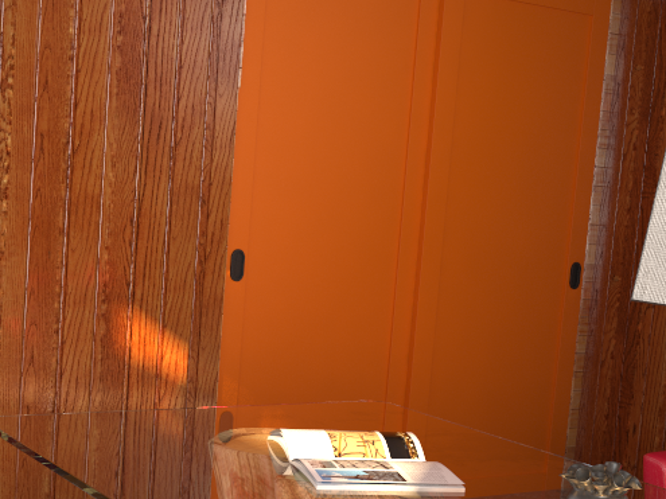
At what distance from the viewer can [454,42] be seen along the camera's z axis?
4.54 meters

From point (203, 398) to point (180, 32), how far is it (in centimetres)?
122

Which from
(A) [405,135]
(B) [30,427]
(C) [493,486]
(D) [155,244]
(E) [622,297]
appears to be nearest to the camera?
(C) [493,486]

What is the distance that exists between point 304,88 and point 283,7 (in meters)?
0.29

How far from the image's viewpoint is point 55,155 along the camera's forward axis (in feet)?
12.0

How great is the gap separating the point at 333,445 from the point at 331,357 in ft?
6.17

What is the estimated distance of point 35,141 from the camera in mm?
3611

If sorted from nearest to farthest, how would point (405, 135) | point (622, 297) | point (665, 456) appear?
1. point (665, 456)
2. point (405, 135)
3. point (622, 297)

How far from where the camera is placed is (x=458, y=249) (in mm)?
4659

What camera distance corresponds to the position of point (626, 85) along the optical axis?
498cm

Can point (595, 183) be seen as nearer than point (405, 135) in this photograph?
No

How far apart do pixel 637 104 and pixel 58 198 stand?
8.07ft

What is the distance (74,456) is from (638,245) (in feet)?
10.2

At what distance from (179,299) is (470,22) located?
158 cm

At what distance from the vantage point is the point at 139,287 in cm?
385

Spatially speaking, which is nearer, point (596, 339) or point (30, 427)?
point (30, 427)

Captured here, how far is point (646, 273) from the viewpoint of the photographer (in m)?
1.51

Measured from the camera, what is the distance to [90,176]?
3725mm

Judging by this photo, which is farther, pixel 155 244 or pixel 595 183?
pixel 595 183

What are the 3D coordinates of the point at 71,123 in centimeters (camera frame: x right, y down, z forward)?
(-81, -39, 367)

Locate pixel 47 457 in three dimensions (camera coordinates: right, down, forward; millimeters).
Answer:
(-564, 413, 2311)

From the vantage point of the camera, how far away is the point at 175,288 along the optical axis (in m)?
3.93

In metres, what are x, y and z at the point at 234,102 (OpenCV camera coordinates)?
(-0.33, -0.49, 4.00)
